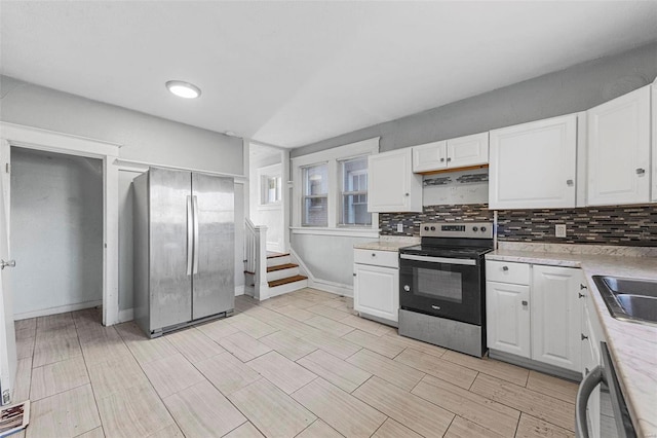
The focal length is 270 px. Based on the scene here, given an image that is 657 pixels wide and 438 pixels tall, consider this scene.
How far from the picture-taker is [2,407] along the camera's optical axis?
168 cm

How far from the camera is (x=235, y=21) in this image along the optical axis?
1.76 meters

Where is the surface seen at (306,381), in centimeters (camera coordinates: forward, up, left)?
(201, -122, 17)

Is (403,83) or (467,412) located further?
(403,83)

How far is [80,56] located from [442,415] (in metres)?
3.68

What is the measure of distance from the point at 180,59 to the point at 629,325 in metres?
3.00

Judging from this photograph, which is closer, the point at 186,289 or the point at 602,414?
the point at 602,414

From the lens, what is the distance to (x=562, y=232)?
2.36 m

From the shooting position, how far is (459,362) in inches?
88.2

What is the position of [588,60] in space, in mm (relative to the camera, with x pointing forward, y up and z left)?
(2230, 1320, -2167)

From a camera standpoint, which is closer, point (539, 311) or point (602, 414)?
point (602, 414)

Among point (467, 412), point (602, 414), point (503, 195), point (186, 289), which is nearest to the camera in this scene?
point (602, 414)

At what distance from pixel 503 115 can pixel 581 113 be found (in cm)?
71

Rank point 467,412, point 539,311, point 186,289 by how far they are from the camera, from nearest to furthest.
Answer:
point 467,412 < point 539,311 < point 186,289

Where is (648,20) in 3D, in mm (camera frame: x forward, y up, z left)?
(1786, 1324, -2132)

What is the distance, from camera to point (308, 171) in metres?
4.93

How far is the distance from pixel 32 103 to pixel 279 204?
380 cm

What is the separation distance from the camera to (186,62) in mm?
2199

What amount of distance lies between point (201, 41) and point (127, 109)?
1859 mm

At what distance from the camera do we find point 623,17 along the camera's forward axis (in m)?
1.76

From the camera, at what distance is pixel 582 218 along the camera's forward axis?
7.47 ft

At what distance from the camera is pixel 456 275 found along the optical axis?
2.38 metres

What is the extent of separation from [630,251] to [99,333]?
490 cm
